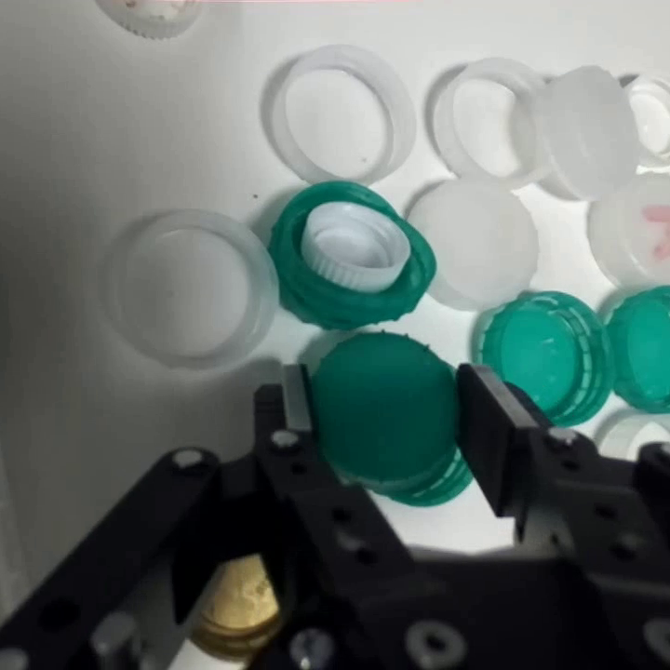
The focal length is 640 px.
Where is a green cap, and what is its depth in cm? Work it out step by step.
Position in the image: (541, 345)
Opposite edges: (501, 308), (608, 395)
Apparent span = sqrt((608 - 501)^2 + (395 - 308)^2) = 138 px
Real span: about 4.1 cm
Distance from the camera = focal length * real span / apparent span = 640 * 4.1 / 138 = 19.0 cm
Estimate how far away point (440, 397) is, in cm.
16.0
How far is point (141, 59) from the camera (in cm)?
17.1
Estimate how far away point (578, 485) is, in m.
0.104
